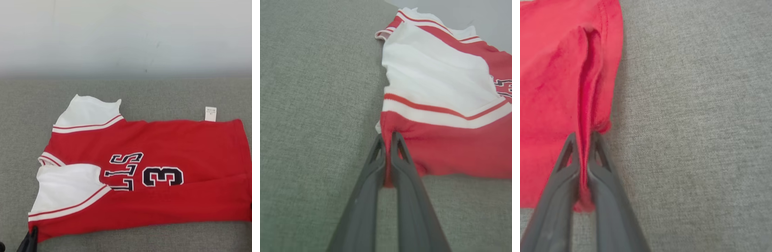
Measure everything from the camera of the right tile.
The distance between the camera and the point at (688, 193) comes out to 12.2 cm.
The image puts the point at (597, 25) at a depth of 18.4 cm.
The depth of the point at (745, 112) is 14.3 cm.
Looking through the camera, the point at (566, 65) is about 15.3 cm away.
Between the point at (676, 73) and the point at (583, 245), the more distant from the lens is the point at (676, 73).
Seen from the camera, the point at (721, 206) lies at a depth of 11.8 cm.
